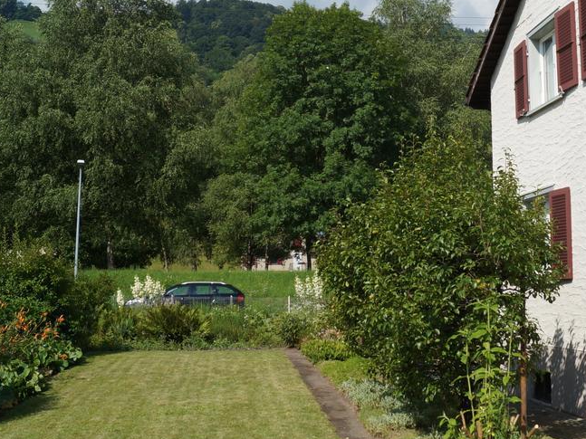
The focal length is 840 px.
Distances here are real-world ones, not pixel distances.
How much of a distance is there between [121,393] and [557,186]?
8.42 metres

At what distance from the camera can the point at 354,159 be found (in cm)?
4318

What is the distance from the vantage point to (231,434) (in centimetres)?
1158

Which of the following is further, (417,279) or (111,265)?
(111,265)

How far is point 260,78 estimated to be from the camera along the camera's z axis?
147 feet

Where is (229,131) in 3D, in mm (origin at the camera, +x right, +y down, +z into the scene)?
(-4107, -5823, 56754)

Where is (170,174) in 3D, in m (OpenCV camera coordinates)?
(-6.02, -2.28, 43.39)

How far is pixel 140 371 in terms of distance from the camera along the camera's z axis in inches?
741

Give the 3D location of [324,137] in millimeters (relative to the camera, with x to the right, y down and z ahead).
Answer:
(1630, -4188, 42952)

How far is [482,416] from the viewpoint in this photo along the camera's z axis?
7238mm

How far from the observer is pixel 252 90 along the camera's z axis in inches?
1803

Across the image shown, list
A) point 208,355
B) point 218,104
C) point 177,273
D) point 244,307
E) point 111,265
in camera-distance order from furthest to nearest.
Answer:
point 218,104
point 111,265
point 177,273
point 244,307
point 208,355

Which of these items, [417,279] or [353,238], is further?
[353,238]

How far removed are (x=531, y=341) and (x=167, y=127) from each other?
3664 cm

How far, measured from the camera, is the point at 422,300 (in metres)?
8.95

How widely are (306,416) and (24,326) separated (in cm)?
675

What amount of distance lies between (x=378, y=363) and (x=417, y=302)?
1.81m

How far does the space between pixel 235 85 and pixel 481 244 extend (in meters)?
56.3

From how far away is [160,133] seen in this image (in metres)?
44.2

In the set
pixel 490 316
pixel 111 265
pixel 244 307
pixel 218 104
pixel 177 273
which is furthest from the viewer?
pixel 218 104

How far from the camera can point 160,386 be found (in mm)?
16505

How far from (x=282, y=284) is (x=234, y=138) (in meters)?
16.2

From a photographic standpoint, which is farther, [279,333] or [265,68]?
[265,68]
